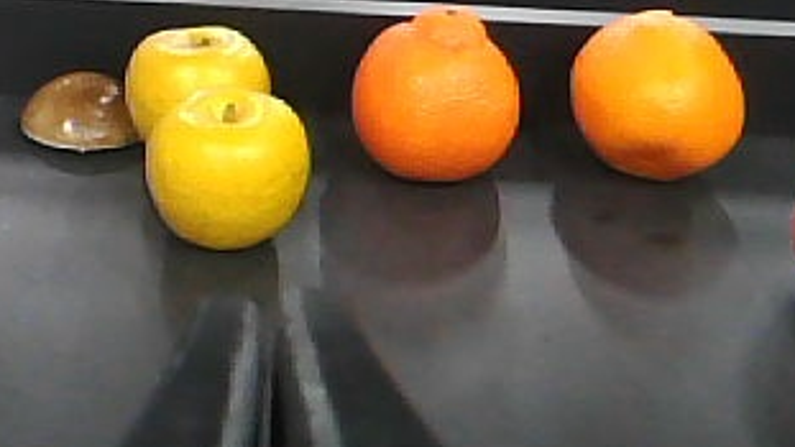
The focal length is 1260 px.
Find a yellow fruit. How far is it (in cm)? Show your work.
Pixel: (228, 154)
Endpoints: (146, 168), (308, 168)
Apparent size = 308 − 146 = 162 px
True size ≈ 8.2 cm
Distance = focal length × true size / apparent size = 1260 × 8.2 / 162 = 63.8 cm
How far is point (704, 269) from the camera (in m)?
0.658
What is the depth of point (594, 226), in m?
0.692
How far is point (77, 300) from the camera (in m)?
0.599
